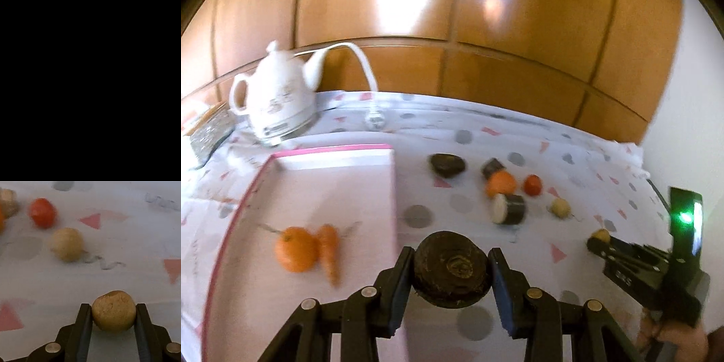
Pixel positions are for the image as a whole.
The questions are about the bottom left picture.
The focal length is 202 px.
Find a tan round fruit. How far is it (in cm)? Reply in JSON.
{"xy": [114, 311], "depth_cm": 10.7}
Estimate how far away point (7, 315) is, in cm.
12.8
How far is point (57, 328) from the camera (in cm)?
12.5
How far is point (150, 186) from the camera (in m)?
0.239
